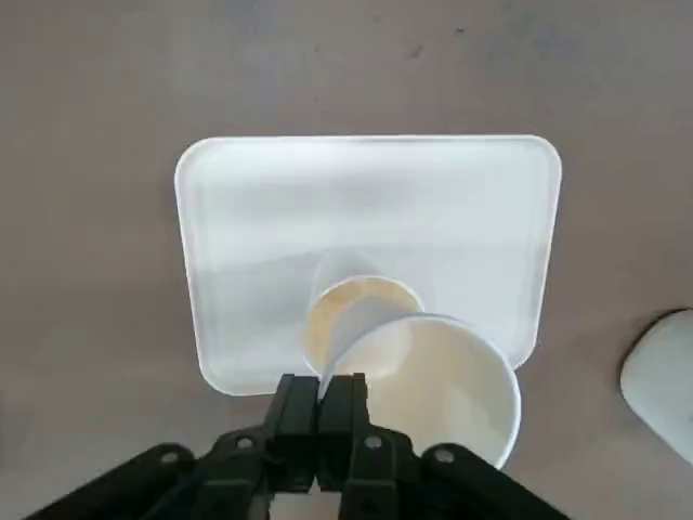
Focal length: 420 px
> please estimate depth for the white mat at (260, 217)
Answer in a sentence.
Relative to the camera, the white mat at (260, 217) sits at a depth of 0.330 m.
> In this image, is point (474, 158) over 0.2 m away from the camera? (yes/no)
yes
> i need the depth for point (17, 323)
Tell me briefly.
Point (17, 323) lies at roughly 0.336 m from the camera.
> how far apart the white mat at (260, 217) and point (596, 69)
Answer in a sentence.
Going straight from the white mat at (260, 217) to point (596, 69) covers 0.290 m.
> please estimate depth for point (46, 151)
Tell me briefly.
The depth at point (46, 151) is 0.300 m.
